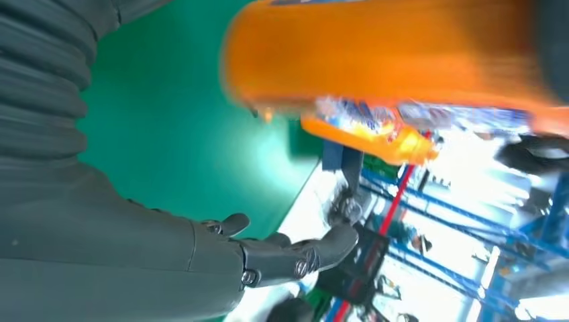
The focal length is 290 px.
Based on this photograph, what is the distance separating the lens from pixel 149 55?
1.001 ft

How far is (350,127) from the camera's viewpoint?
0.519 meters

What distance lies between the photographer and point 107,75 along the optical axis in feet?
0.910

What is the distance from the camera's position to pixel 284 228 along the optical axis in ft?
2.421

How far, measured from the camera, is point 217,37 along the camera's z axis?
1.209ft

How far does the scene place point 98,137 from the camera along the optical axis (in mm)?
291

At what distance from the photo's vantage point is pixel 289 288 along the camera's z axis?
101.0 centimetres

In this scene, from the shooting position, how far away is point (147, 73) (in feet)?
1.020

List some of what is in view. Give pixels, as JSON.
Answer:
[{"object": "held bottle", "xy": [396, 54]}]
